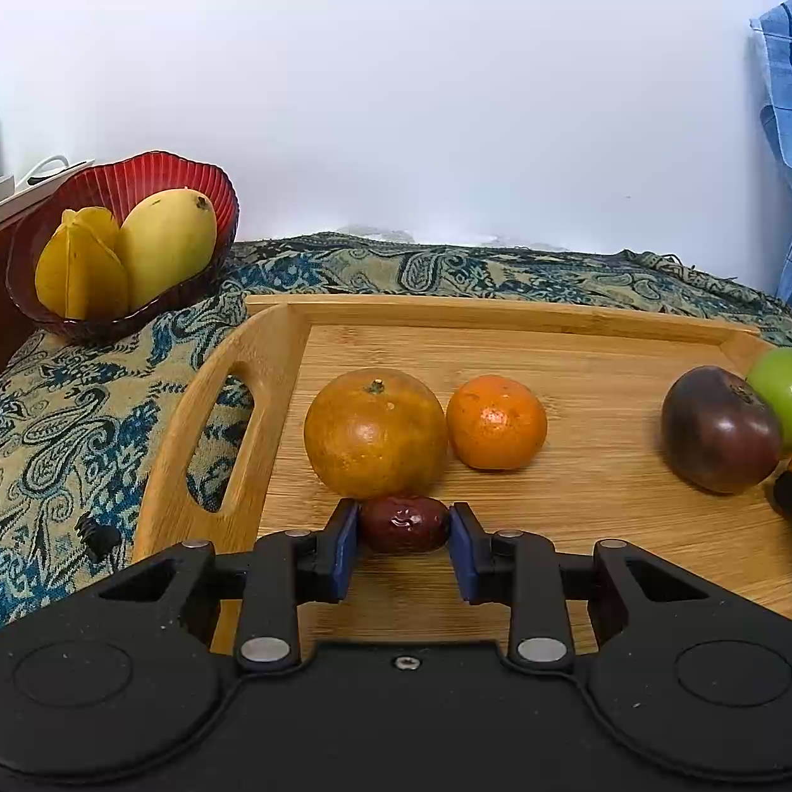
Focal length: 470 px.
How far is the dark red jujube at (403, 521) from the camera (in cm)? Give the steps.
Real size ≈ 1.9 cm
Endpoints: (403, 496), (403, 555)
Apparent size = 555 - 496 = 59 px
Depth = focal length × real size / apparent size = 470 × 1.9 / 59 = 15.1 cm
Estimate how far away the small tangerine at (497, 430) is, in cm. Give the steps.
Real size ≈ 3.9 cm
Endpoints: (497, 376), (497, 471)
Apparent size = 471 - 376 = 95 px
Depth = focal length × real size / apparent size = 470 × 3.9 / 95 = 19.3 cm
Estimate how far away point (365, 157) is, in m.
0.497
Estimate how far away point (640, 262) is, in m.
0.481
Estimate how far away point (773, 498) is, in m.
0.184
